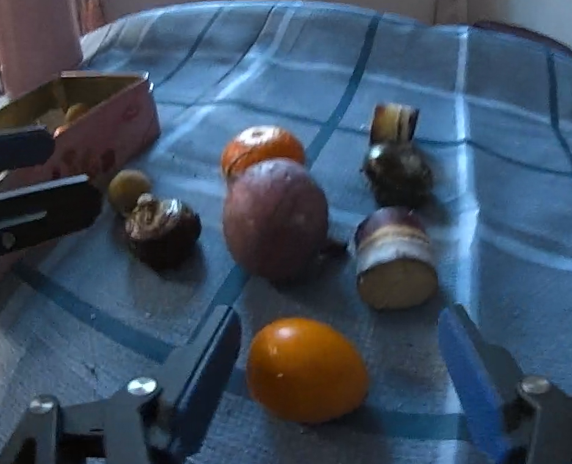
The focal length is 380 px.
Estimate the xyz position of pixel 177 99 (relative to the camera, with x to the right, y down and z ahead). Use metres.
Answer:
(-0.106, -0.124, 0.331)

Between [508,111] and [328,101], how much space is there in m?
0.176

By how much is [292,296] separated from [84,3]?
114.5cm

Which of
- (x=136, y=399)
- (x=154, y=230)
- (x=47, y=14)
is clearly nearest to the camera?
(x=136, y=399)

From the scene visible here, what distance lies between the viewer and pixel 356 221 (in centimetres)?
19.6

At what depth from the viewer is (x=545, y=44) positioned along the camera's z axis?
1424mm

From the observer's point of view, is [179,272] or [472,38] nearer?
[179,272]

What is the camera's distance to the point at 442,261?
0.168m

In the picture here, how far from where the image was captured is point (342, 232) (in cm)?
19.0

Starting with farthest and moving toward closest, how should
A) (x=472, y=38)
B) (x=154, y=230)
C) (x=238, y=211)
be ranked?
(x=472, y=38), (x=154, y=230), (x=238, y=211)

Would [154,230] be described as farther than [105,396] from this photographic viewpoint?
Yes

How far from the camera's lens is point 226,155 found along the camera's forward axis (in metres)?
0.207

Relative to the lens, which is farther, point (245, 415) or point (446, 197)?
point (446, 197)

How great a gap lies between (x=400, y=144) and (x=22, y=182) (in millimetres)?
240

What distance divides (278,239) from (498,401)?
0.098 metres

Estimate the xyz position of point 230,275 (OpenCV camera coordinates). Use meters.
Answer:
(-0.026, 0.020, 0.173)

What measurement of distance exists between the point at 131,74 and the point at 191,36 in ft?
0.646

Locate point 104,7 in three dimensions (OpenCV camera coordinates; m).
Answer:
(-0.572, -0.652, 0.877)

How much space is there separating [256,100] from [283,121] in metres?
0.045

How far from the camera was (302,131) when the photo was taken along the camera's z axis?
0.273 meters

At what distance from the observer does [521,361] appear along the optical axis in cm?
12.5

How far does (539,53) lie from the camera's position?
1.002 ft

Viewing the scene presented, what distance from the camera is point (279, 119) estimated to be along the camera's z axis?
0.939 ft
